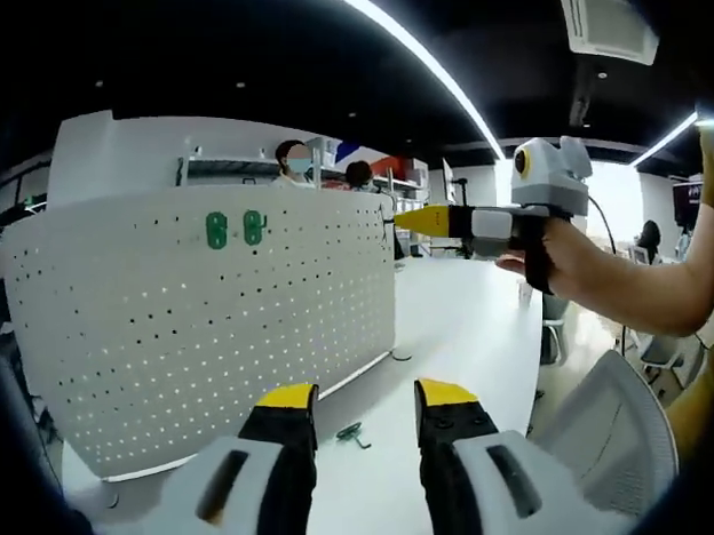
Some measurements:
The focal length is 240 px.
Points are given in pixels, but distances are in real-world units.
the point at 493,110 to the point at 245,225 dist	405.9 cm.
the point at 523,246 depth estimate	17.3 cm.
the point at 405,220 camera distance	19.7 cm.
range to the point at 339,302	42.3 cm.
